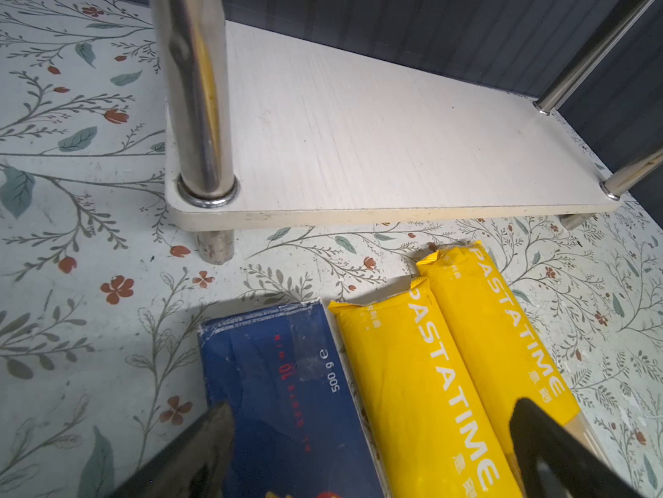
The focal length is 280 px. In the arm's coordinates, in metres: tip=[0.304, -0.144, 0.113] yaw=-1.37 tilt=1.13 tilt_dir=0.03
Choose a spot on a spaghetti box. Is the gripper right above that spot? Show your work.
Spaghetti box: pixel (269, 355)
Where the gripper would land: (326, 438)
Offset right in the picture ≈ -0.036 m
Offset up in the picture ≈ 0.036 m
Picture right, in the arm's axes = (cos(yaw), sin(yaw)) = (cos(-1.37), sin(-1.37)) = (0.199, -0.980)
Picture up, in the arm's axes = (-sin(yaw), cos(yaw)) = (0.980, 0.199)
Move = offset right * picture right + offset up * picture up = -0.036 * (0.199, -0.980) + 0.036 * (0.980, 0.199) = (0.028, 0.042) m
Goal = tip + move = (0.304, -0.144) + (0.028, 0.042) = (0.332, -0.102) m
Distance to move = sqrt(0.028^2 + 0.042^2) = 0.050 m
Lined up (within 0.02 m)? 0.050 >= 0.02, so no
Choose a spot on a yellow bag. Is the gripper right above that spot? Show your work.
Yellow bag: pixel (432, 431)
Where the gripper would land: (326, 438)
Offset right in the picture ≈ 0.068 m
Offset up in the picture ≈ 0.007 m
Picture right, in the arm's axes = (cos(yaw), sin(yaw)) = (cos(-1.37), sin(-1.37)) = (0.199, -0.980)
Picture up, in the arm's axes = (-sin(yaw), cos(yaw)) = (0.980, 0.199)
Move = offset right * picture right + offset up * picture up = 0.068 * (0.199, -0.980) + 0.007 * (0.980, 0.199) = (0.020, -0.065) m
Goal = tip + move = (0.304, -0.144) + (0.020, -0.065) = (0.324, -0.209) m
Distance to move = sqrt(0.020^2 + (-0.065)^2) = 0.068 m
Lined up (within 0.02 m)? 0.068 >= 0.02, so no
